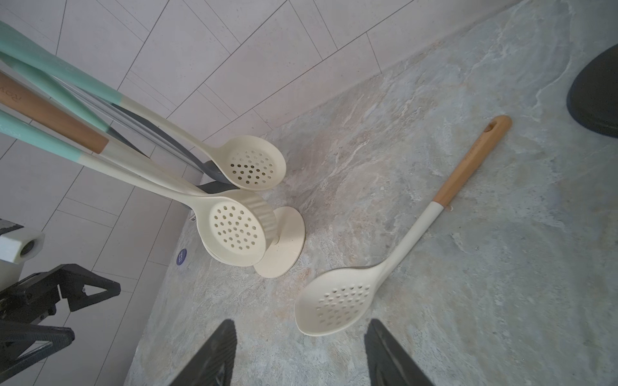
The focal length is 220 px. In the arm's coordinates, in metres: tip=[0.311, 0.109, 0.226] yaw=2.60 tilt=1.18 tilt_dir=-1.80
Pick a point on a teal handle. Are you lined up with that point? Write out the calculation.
Teal handle: pixel (52, 67)
Where the gripper would land, going straight down: (420, 352)
Gap right in the image ~ -0.181 m
Gap up in the image ~ 0.202 m
Image right, in the arm's axes = (cos(yaw), sin(yaw)) = (cos(2.60), sin(2.60)) = (-0.857, 0.516)
Image up, in the arm's axes = (-sin(yaw), cos(yaw)) = (-0.516, -0.857)
Move = gap right * image right + gap up * image up = -0.181 * (-0.857, 0.516) + 0.202 * (-0.516, -0.857) = (0.051, -0.267) m
New position = tip + move = (0.311, 0.109) + (0.051, -0.267) = (0.362, -0.158) m
Length of the move = sqrt(0.051**2 + (-0.267)**2) = 0.272 m
Lined up (within 0.02 m)? 0.272 >= 0.02, so no
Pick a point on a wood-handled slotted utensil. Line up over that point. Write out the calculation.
Wood-handled slotted utensil: pixel (333, 302)
Where the gripper would land, going straight down: (420, 352)
Gap right in the image ~ -0.095 m
Gap up in the image ~ 0.056 m
Image right, in the arm's axes = (cos(yaw), sin(yaw)) = (cos(2.60), sin(2.60)) = (-0.857, 0.516)
Image up, in the arm's axes = (-sin(yaw), cos(yaw)) = (-0.516, -0.857)
Move = gap right * image right + gap up * image up = -0.095 * (-0.857, 0.516) + 0.056 * (-0.516, -0.857) = (0.053, -0.097) m
New position = tip + move = (0.311, 0.109) + (0.053, -0.097) = (0.364, 0.012) m
Length of the move = sqrt(0.053**2 + (-0.097)**2) = 0.111 m
Lined up before the move (within 0.02 m)? 0.111 >= 0.02, so no
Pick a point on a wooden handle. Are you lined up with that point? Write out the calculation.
Wooden handle: pixel (499, 126)
Where the gripper would land, going straight down: (420, 352)
Gap right in the image ~ 0.155 m
Gap up in the image ~ 0.210 m
Image right, in the arm's axes = (cos(yaw), sin(yaw)) = (cos(2.60), sin(2.60)) = (-0.857, 0.516)
Image up, in the arm's axes = (-sin(yaw), cos(yaw)) = (-0.516, -0.857)
Move = gap right * image right + gap up * image up = 0.155 * (-0.857, 0.516) + 0.210 * (-0.516, -0.857) = (-0.241, -0.100) m
New position = tip + move = (0.311, 0.109) + (-0.241, -0.100) = (0.070, 0.009) m
Length of the move = sqrt((-0.241)**2 + (-0.100)**2) = 0.261 m
Lined up (within 0.02 m)? 0.261 >= 0.02, so no
